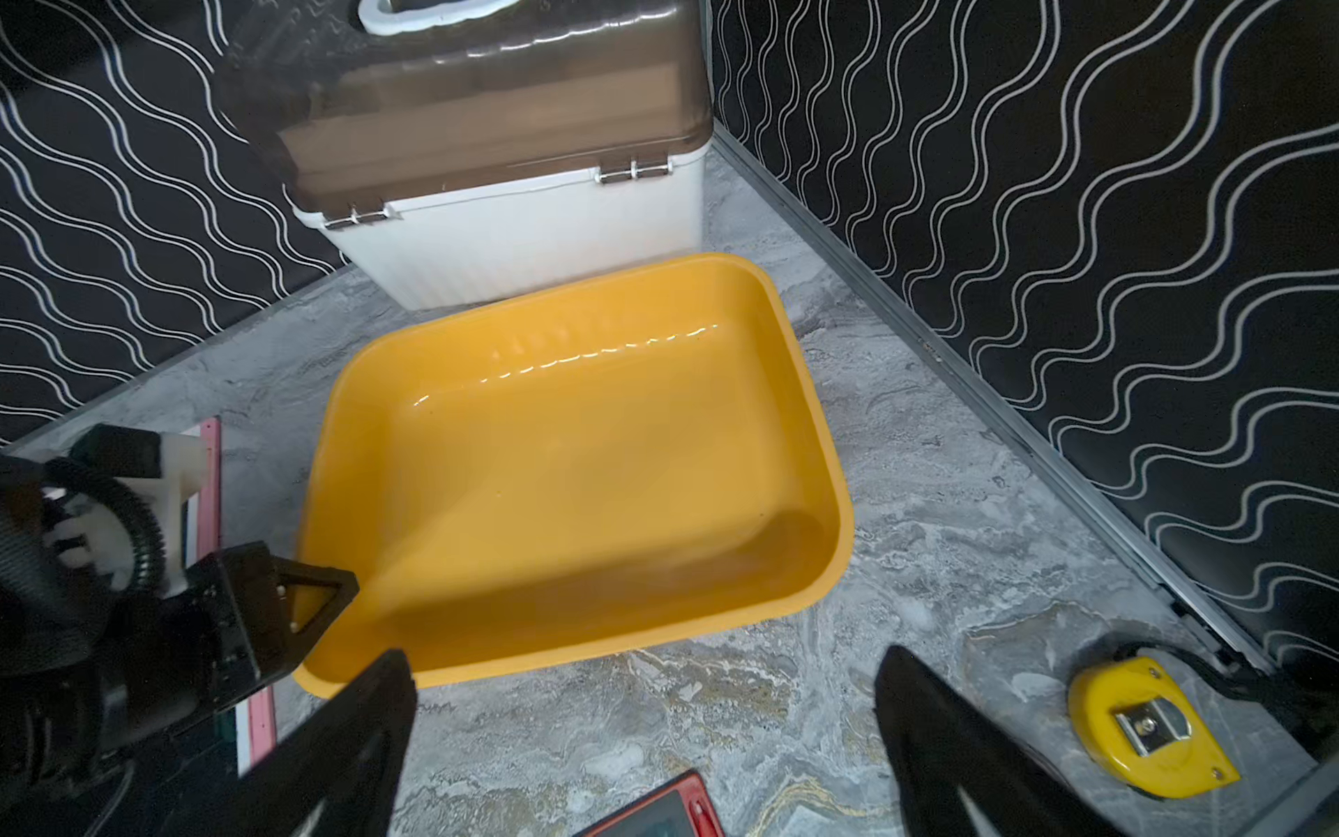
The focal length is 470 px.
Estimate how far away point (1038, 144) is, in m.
0.284
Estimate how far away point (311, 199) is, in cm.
35.3
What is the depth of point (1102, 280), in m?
0.286
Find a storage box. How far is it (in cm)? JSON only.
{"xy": [579, 464], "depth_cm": 39.6}
